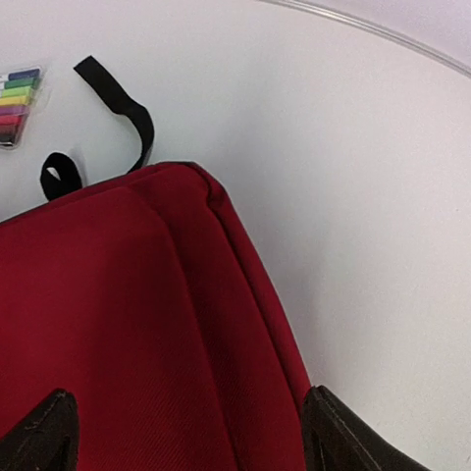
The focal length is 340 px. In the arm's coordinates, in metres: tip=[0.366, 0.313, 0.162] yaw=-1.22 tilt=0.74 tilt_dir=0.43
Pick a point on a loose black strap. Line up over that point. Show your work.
Loose black strap: pixel (122, 108)
Spot straight below the gripper: (212, 359)
Gap right in the image ~ -0.082 m
Gap up in the image ~ 0.229 m
Image right, in the arm's axes = (cos(yaw), sin(yaw)) = (cos(-1.22), sin(-1.22)) = (0.344, -0.939)
Image up, in the arm's axes = (-sin(yaw), cos(yaw)) = (0.939, 0.344)
Move = gap right * image right + gap up * image up = -0.082 * (0.344, -0.939) + 0.229 * (0.939, 0.344) = (0.187, 0.156) m
Goal = tip + move = (0.366, 0.313) + (0.187, 0.156) = (0.553, 0.469) m
Distance to move = sqrt(0.187**2 + 0.156**2) = 0.244 m
Lined up to begin with (within 0.02 m)? 0.244 >= 0.02, so no
